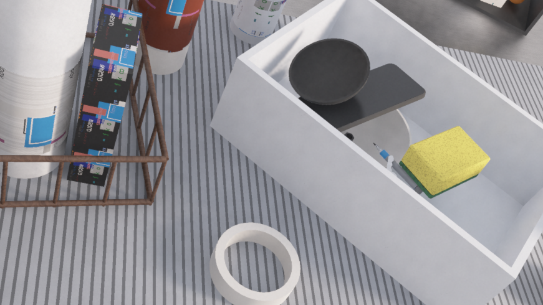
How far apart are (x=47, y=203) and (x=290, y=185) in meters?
0.282

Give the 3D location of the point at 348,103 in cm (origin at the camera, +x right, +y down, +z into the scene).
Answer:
(9.5, -6.1, 86.9)

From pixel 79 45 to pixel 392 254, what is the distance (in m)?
0.413

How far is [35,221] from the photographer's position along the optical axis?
719mm

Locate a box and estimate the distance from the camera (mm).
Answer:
(105,91), 660 mm

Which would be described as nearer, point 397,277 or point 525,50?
point 397,277

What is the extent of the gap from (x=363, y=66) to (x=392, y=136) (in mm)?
114

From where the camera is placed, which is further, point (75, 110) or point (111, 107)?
point (75, 110)

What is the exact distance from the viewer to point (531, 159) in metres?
0.930

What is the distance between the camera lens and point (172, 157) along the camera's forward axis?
32.68 inches

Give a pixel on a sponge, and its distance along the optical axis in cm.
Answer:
(444, 161), 82.9 cm

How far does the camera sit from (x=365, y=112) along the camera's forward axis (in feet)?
2.808

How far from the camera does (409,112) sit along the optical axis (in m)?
1.006

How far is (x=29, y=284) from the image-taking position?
2.215ft

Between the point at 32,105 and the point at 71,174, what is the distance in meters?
0.115

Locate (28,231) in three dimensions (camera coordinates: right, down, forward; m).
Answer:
(-0.245, 0.080, 0.710)

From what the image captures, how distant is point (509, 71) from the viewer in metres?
1.177

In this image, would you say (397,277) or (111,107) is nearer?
(111,107)

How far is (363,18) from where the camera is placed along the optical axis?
97.4cm

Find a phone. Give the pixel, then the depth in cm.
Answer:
[372, 98], 87.6 cm
